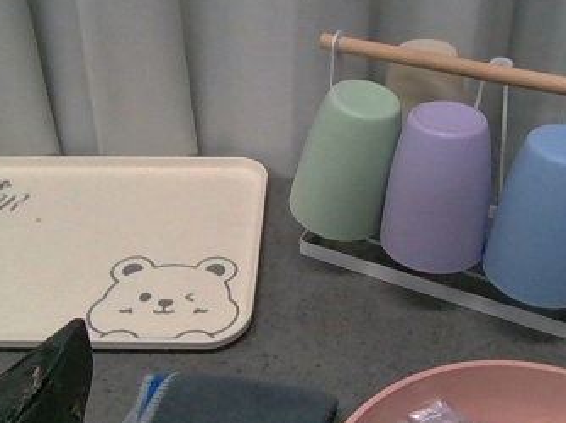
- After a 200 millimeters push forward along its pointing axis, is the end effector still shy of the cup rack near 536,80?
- yes
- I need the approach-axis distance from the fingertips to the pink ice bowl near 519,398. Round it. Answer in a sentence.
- The along-axis distance from the fingertips to the pink ice bowl near 519,398 works out to 17 centimeters.
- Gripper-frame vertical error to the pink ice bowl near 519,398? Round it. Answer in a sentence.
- The up/down move of the end effector in its own frame that lines it up with the pink ice bowl near 519,398 is 20 centimeters down.
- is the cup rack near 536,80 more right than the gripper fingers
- yes
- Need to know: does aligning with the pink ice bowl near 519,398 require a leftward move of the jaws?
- no
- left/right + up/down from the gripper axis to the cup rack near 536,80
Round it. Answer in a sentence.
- The alignment correction needed for the cup rack near 536,80 in the tool frame is 16 centimeters right and 11 centimeters down.
